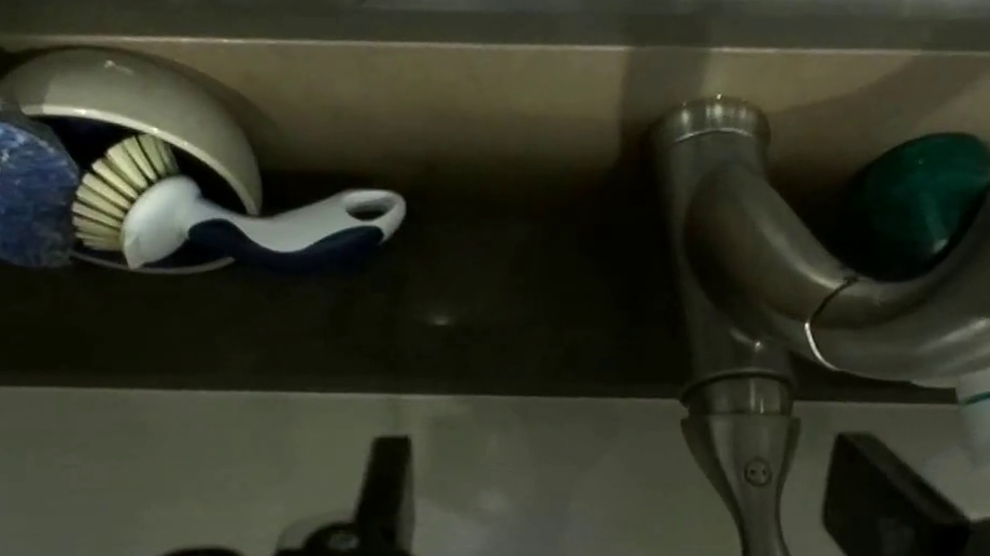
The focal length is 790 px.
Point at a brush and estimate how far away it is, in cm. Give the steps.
Location: (141, 208)
Endpoints: (79, 187), (367, 254)
Span in pixels = √((367 − 79)² + (254 − 187)²) = 296 px
Real span ≈ 13.9 cm
Depth = focal length × real span / span in pixels = 790 × 13.9 / 296 = 37.1 cm
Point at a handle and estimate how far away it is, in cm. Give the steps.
Location: (323, 234)
Endpoints: (190, 240), (398, 226)
Span in pixels = √((398 − 190)² + (240 − 226)²) = 208 px
Real span ≈ 10.6 cm
Depth = focal length × real span / span in pixels = 790 × 10.6 / 208 = 40.3 cm
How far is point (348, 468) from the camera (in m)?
0.435
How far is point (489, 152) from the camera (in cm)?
42.3
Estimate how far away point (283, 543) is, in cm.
41.9
